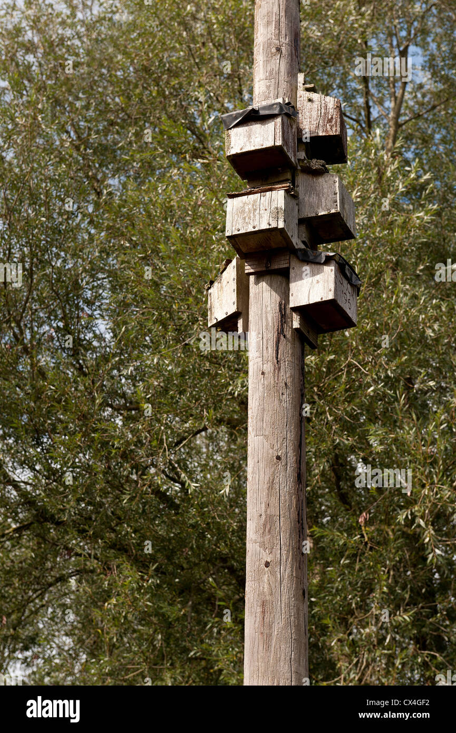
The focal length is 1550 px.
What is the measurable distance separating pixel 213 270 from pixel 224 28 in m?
5.87

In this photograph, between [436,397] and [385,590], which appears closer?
[385,590]

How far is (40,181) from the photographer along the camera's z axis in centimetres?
2016

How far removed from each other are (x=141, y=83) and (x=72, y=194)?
108 inches

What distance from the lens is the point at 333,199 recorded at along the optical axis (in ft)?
27.3

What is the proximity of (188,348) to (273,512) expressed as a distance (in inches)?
401

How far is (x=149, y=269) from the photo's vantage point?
17.9 metres

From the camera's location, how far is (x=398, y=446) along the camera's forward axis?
1548 centimetres

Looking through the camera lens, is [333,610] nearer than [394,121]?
Yes

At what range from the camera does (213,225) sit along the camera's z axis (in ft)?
57.9

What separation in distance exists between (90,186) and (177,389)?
19.7 feet

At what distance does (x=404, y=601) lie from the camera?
15.7 metres

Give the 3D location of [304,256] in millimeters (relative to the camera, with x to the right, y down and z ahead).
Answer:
(395, -571, 8023)

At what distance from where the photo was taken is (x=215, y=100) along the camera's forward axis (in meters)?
21.3

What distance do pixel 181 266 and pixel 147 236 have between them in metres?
1.33

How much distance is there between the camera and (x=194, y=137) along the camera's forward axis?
22047 millimetres

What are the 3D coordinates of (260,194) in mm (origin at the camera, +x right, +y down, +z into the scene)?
(167, -891, 8055)

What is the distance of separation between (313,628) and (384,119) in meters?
10.5

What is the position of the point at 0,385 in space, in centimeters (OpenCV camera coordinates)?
(-260, 21, 1773)

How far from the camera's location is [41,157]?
20.3 metres
